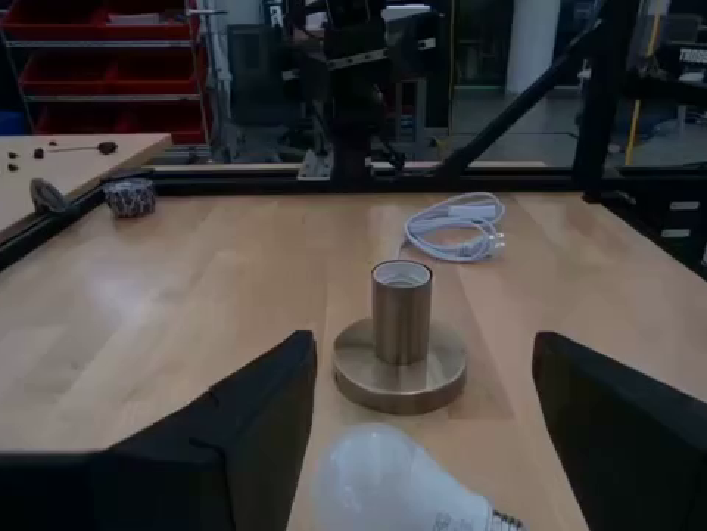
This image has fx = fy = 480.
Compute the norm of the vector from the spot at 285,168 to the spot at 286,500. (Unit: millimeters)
768 mm
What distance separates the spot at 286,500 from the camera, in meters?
0.084 m
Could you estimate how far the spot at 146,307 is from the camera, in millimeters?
442 mm
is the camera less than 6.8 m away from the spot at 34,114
yes
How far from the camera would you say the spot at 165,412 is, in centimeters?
31.9 cm
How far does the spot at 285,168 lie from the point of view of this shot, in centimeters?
81.7 cm
